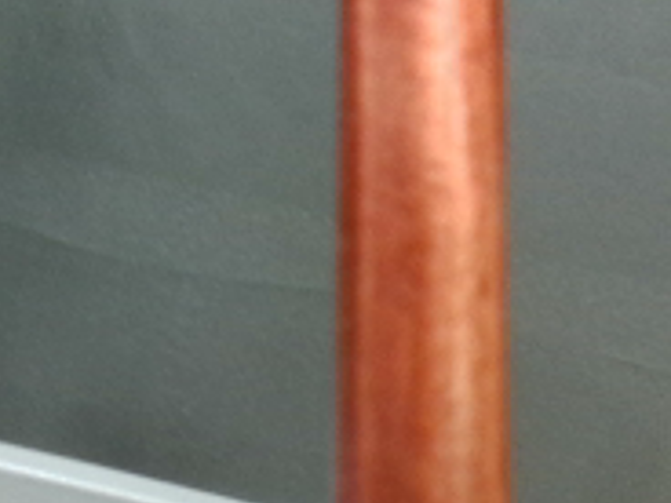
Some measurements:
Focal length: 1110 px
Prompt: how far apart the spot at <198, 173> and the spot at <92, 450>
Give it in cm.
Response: 15.6 centimeters

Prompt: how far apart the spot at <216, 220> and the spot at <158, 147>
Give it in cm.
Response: 4.3 centimeters

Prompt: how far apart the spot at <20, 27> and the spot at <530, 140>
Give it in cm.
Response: 23.8 centimeters

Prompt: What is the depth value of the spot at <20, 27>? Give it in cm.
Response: 51.2 centimeters

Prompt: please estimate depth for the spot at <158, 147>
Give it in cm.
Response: 51.5 centimeters

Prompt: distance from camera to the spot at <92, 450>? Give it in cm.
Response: 56.1 centimeters

